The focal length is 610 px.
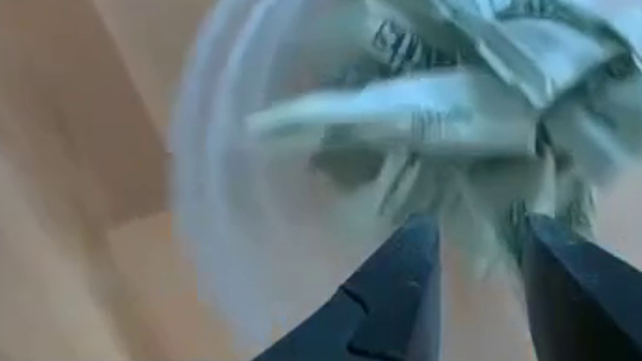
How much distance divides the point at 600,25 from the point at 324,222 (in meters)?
0.11

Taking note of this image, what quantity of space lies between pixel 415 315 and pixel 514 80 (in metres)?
0.07

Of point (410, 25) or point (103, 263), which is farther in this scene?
point (103, 263)

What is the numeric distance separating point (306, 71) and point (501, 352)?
120 mm

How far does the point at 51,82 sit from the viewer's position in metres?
0.19

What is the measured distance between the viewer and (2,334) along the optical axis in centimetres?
22.0

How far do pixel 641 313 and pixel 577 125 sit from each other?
0.232 ft

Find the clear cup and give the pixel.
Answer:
[497,75]

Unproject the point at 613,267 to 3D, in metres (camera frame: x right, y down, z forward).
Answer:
(0.040, 0.012, 0.078)

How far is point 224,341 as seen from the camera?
216 millimetres

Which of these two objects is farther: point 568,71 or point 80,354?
point 80,354

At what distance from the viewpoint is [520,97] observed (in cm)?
12.5

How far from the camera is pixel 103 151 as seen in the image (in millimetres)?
193

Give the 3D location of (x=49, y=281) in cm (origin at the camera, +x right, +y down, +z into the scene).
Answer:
(-8.4, 3.1, 21.2)

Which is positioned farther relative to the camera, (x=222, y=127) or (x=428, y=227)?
(x=222, y=127)

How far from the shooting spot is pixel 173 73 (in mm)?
183

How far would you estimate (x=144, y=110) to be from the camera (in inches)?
7.39

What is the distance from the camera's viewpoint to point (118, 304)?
213mm
